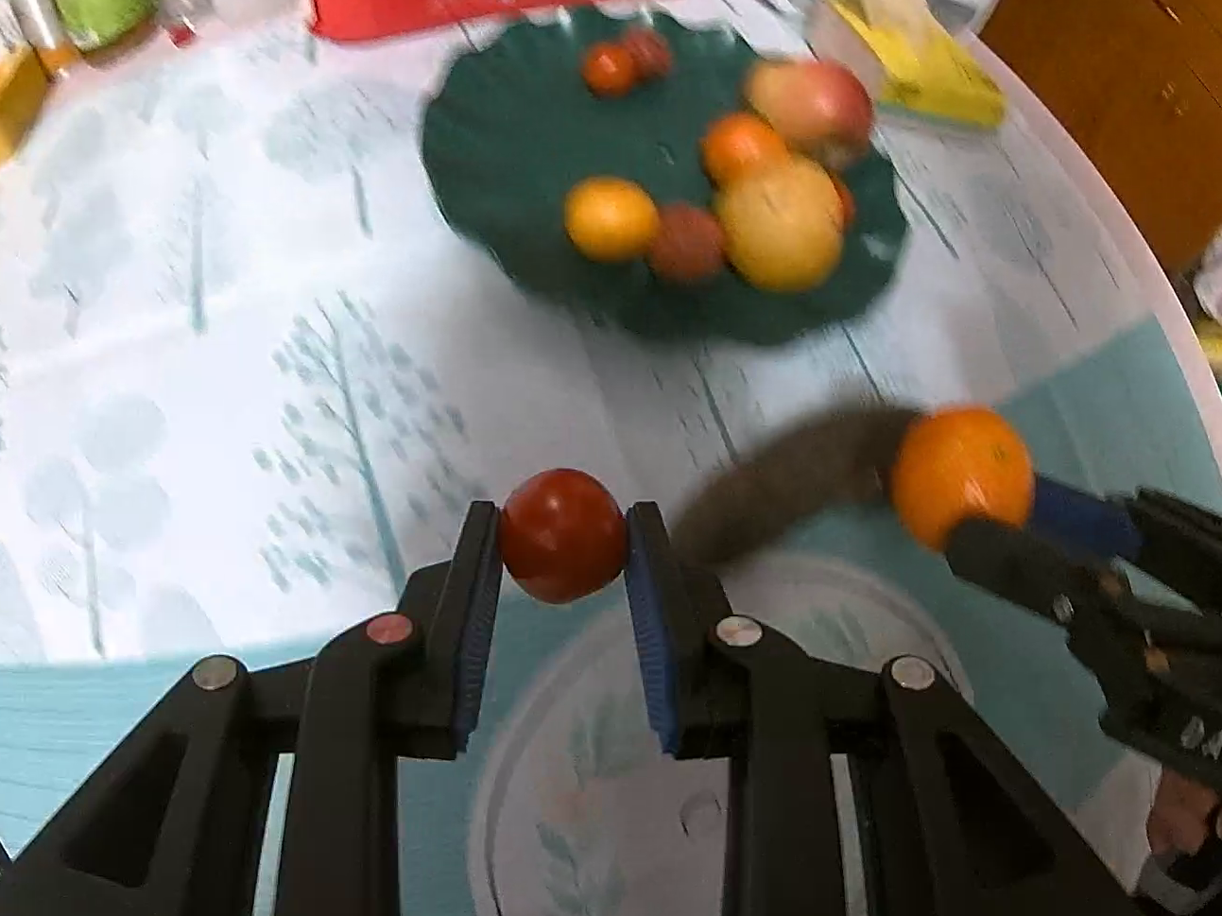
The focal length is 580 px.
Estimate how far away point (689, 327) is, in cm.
21.2
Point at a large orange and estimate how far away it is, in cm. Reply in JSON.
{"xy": [963, 465], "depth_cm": 12.3}
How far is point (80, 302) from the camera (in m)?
0.214
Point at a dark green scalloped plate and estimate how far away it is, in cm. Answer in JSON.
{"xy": [511, 132], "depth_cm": 26.7}
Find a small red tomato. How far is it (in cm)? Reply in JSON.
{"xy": [564, 542], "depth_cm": 10.9}
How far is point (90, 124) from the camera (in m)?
0.274
